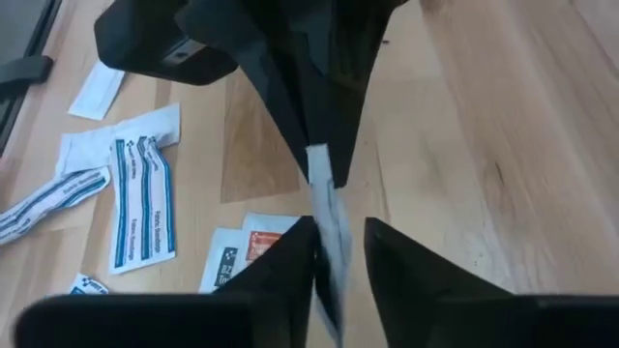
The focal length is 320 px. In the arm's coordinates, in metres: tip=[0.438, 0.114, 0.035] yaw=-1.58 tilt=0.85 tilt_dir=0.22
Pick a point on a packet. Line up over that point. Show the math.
Packet: pixel (327, 209)
Spot straight below the gripper: (341, 228)
Offset right in the image ≈ 0.000 m
Offset up in the image ≈ 0.000 m
Image right, in the arm's axes = (cos(yaw), sin(yaw)) = (cos(-1.58), sin(-1.58)) = (-0.009, -1.000)
Image up, in the arm's axes = (-sin(yaw), cos(yaw)) = (1.000, -0.009)
Move = offset right × image right + offset up × image up = 0.000 × (-0.009, -1.000) + 0.000 × (1.000, -0.009) = (0.000, 0.000) m
New position = tip + move = (0.438, 0.114) + (0.000, 0.000) = (0.438, 0.114) m
Length of the move = √(0.000² + 0.000²) = 0.000 m
Lined up before the move (within 0.02 m)? 0.000 < 0.02, so yes
